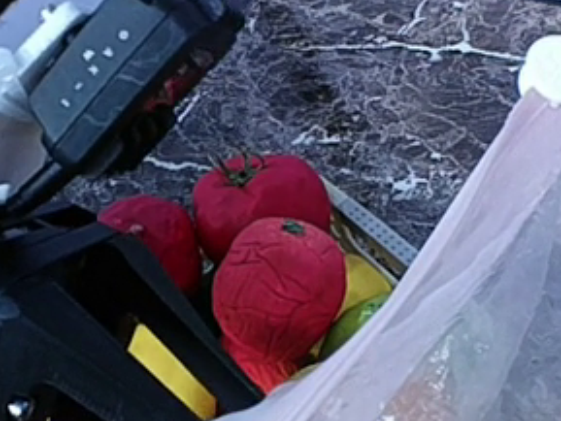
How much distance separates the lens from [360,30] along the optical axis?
2.096 ft

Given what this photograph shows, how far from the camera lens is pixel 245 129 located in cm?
60.5

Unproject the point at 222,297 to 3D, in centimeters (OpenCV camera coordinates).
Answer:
(-2.8, 4.2, 31.4)

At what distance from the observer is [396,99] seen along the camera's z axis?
554 millimetres

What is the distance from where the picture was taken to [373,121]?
21.65 inches

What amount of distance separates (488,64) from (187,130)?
28.8 centimetres

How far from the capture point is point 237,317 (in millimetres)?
308

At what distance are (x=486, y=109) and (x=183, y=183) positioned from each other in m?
0.27

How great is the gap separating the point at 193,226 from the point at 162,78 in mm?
234

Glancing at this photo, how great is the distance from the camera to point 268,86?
0.63 m

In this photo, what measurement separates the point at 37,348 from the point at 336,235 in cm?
28.0

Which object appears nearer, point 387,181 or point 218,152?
point 387,181

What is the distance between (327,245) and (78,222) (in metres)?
0.14

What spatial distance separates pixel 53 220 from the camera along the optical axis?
7.52 inches

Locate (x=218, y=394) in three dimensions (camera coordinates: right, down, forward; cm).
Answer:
(-1.7, 5.2, 18.1)

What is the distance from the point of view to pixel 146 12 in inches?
5.32

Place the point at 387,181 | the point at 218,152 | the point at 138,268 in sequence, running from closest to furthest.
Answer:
the point at 138,268 < the point at 387,181 < the point at 218,152

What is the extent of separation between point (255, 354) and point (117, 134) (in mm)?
192

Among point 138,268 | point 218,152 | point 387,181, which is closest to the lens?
point 138,268

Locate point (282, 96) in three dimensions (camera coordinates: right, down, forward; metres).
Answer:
(0.003, -0.106, 0.615)

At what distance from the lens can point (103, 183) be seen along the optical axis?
63.9 centimetres

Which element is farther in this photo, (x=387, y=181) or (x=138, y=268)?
(x=387, y=181)
